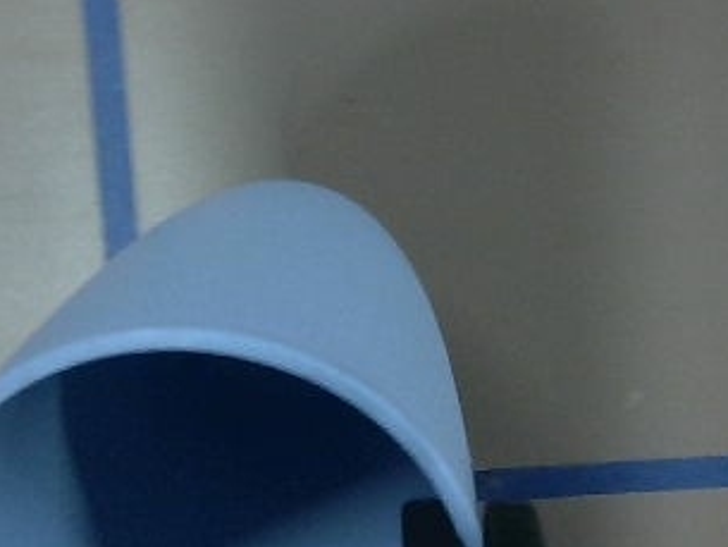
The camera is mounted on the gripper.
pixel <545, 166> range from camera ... 28.6 cm
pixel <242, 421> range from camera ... 24.0 cm
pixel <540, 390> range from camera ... 30.5 cm
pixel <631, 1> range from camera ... 27.2 cm
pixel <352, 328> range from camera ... 16.0 cm
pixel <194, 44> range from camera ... 27.9 cm
